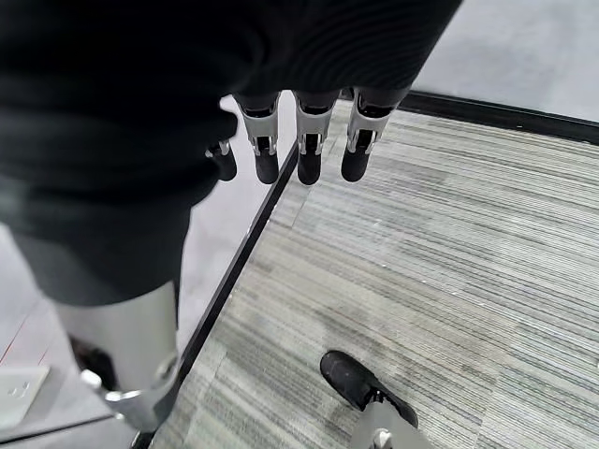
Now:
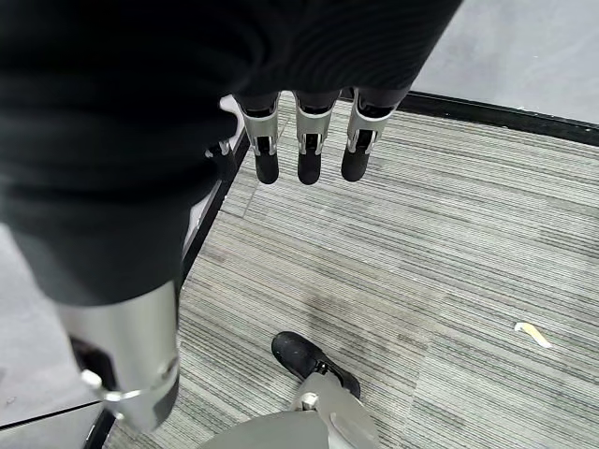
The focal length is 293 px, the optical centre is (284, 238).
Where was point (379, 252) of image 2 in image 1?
[440, 272]
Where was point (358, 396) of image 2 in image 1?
[416, 429]
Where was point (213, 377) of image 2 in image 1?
[259, 392]
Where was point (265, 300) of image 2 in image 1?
[313, 315]
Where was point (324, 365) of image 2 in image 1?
[379, 391]
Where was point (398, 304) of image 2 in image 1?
[461, 331]
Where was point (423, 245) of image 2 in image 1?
[491, 267]
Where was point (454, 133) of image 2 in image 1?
[527, 147]
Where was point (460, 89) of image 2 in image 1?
[537, 100]
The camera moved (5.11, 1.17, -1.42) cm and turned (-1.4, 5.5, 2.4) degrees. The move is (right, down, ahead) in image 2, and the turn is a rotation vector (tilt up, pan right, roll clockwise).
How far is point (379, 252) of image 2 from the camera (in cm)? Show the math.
Same point in image 1: (440, 272)
Lens distortion: small
Corrected for the turn = (440, 272) rotated by (1.4, -5.5, -2.4) degrees = (406, 258)
Parallax in x = 406 - 379 = 27 px
Pixels from centre = 406 - 284 = 122 px
Depth = (focal length * move right - pixels from centre * move ahead) / parallax = (293 * 5.11 - 122 * (-1.42)) / 27 = (1497.23 - (-173.24)) / 27 = 1670.47 / 27 = 61.9 cm
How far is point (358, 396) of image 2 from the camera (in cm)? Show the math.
Same point in image 1: (416, 429)
Lens distortion: small
Corrected for the turn = (416, 429) rotated by (1.4, -5.5, -2.4) degrees = (389, 407)
Parallax in x = 389 - 358 = 31 px
Pixels from centre = 389 - 284 = 105 px
Depth = (focal length * move right - pixels from centre * move ahead) / parallax = (293 * 5.11 - 105 * (-1.42)) / 31 = (1497.23 - (-149.1)) / 31 = 1646.33 / 31 = 53.1 cm
